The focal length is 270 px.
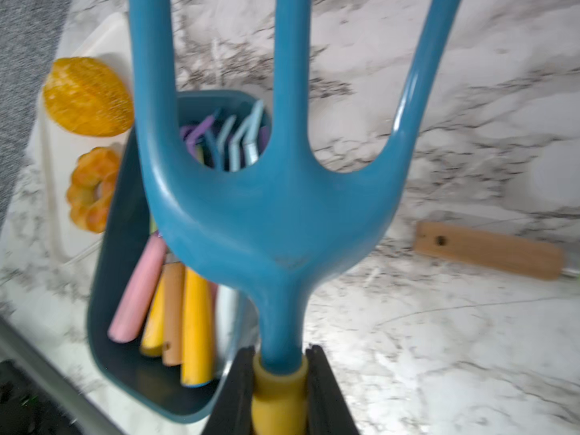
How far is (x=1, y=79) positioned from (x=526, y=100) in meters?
0.748

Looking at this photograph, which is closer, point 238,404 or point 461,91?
point 238,404

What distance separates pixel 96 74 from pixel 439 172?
40.9 cm

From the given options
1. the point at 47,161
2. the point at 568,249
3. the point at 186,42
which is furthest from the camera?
the point at 47,161

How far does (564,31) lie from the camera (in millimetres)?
205

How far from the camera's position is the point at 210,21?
1.116 ft

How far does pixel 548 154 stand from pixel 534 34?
0.090m

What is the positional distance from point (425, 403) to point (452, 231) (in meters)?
0.119

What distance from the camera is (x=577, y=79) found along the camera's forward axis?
19.9 centimetres

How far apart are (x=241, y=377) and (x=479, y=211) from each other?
0.210 m

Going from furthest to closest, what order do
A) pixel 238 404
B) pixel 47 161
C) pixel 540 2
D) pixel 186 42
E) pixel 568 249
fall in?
pixel 47 161 > pixel 186 42 > pixel 540 2 > pixel 568 249 > pixel 238 404

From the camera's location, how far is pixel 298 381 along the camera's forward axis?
0.077m

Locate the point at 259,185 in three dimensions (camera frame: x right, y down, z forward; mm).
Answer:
(-9, -8, 73)

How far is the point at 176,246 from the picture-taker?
7.2cm

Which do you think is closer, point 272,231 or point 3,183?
point 272,231

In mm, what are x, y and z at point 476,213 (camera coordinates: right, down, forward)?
(140, -3, 209)

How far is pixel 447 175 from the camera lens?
0.721 feet

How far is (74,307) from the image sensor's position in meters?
0.349

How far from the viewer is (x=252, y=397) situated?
7.7cm

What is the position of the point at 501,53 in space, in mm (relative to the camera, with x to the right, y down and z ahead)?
(167, -121, 218)

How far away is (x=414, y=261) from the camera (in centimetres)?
21.9

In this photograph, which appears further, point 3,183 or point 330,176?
point 3,183

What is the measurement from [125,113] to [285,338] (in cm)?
37.6
